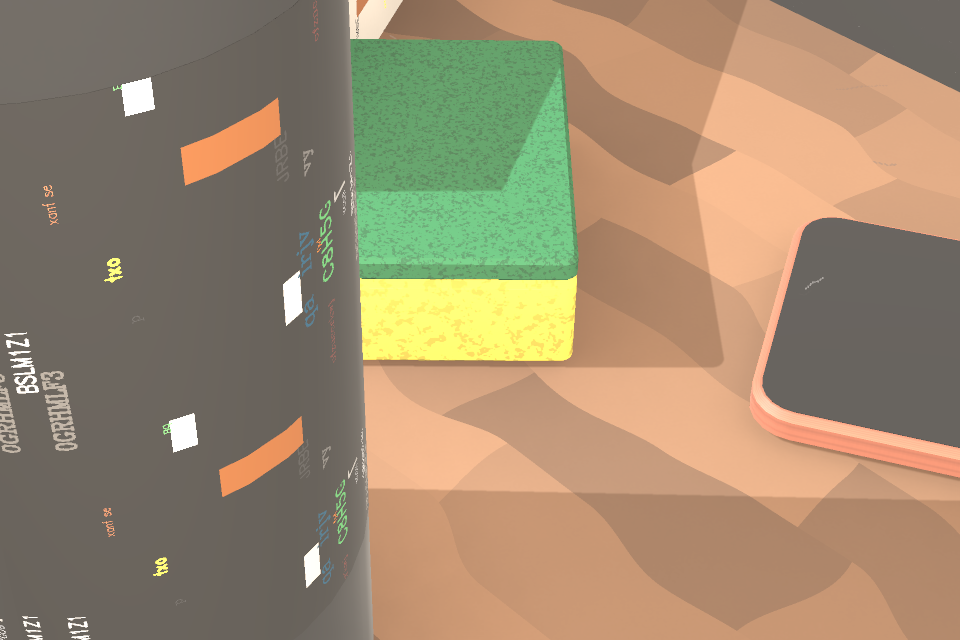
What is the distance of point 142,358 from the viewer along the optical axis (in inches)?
9.13

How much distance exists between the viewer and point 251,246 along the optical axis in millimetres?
232

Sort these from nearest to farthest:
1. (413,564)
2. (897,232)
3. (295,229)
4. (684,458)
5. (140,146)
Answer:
1. (140,146)
2. (295,229)
3. (413,564)
4. (684,458)
5. (897,232)

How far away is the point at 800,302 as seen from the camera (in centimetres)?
40.4

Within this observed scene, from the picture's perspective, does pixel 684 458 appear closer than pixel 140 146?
No

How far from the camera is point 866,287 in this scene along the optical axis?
409mm

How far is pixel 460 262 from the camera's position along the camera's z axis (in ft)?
1.242

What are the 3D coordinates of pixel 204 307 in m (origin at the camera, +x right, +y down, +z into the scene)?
(-0.037, -0.002, 0.232)

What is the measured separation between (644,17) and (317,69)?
0.297 metres

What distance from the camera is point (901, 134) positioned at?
470 mm

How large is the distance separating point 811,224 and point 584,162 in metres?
0.065

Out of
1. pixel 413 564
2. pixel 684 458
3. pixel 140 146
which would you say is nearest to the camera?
pixel 140 146

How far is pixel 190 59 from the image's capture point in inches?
8.20

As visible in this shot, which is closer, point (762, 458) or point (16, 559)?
point (16, 559)

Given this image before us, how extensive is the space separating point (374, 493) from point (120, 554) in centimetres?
11.8

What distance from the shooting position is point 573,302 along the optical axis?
1.270ft

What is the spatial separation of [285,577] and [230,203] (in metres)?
0.076

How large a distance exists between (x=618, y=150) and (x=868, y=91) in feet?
0.253

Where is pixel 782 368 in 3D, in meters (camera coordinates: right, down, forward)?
(0.067, 0.011, 0.387)

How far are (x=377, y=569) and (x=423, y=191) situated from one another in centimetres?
9.1

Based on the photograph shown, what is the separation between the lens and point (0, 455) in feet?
0.782

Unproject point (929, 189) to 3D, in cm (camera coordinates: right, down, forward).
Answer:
(11.6, -3.4, 45.2)

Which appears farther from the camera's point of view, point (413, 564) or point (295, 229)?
point (413, 564)
